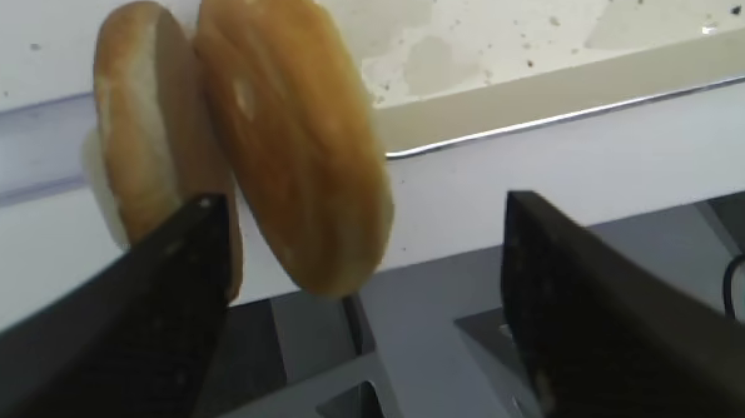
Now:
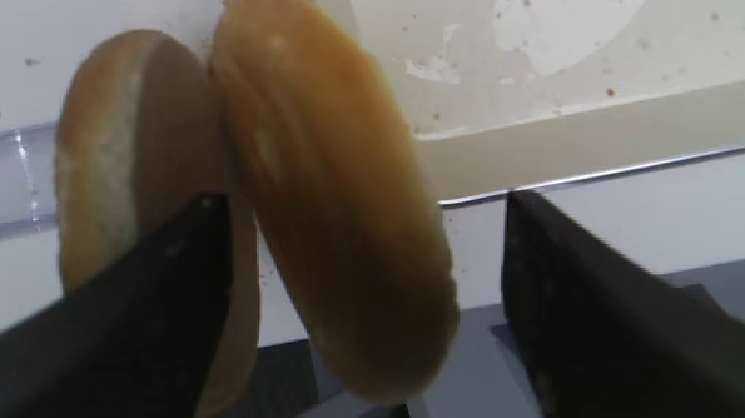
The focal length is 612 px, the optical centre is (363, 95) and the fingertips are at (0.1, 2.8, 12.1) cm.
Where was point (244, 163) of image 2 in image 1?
[224, 115]
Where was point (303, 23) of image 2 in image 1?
out of view
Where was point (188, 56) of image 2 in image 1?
[179, 30]
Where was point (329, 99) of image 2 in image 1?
[295, 33]
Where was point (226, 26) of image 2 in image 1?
out of view
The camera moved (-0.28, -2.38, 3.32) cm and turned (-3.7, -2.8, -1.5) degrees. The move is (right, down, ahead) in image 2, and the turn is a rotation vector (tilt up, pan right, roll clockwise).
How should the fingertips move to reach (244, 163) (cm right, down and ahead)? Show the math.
Same point in image 1: (224, 115)
Lens distortion: small
Without the rotation = (224, 115) rotated by (3.7, 2.8, 1.5) degrees = (255, 72)
Shift in y = 72 − 163 = -91 px
Pixels from centre = 72 − 95 = -23 px
Depth = (focal length × move down − pixels from centre × move ahead) ÷ shift = (612 × (-2.38) − (-23) × 3.32) ÷ (-91) = (-1456.56 − (-76.36)) ÷ (-91) = -1380.2 ÷ (-91) = 15.2 cm
Right of the camera = (x − centre x) × depth ÷ focal length = (244 − 363) × 15.2 ÷ 612 = -3.0 cm
Down from the camera = (y − centre y) × depth ÷ focal length = (163 − 95) × 15.2 ÷ 612 = 1.7 cm
Offset = (right, down, depth) − fingertips = (-3.0, 1.7, 15.2) − (0.1, 2.8, 12.1) = (-3.1, -1.1, 3.1) cm
If I closed now, would that point be between the fingertips? no
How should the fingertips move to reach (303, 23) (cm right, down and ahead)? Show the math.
Same point in image 1: out of view, so can't triangulate
Estimated depth ≈ 11.6 cm
Right of the camera = (x − centre x) × depth ÷ focal length = (303 − 363) × 11.6 ÷ 612 = -1.1 cm
Down from the camera = (y − centre y) × depth ÷ focal length = (23 − 95) × 11.6 ÷ 612 = -1.4 cm
Offset = (right, down, depth) − fingertips = (-1.1, -1.4, 11.6) − (0.1, 2.8, 12.1) = (-1.2, -4.2, -0.5) cm
If I closed now, would that point be between the fingertips? no
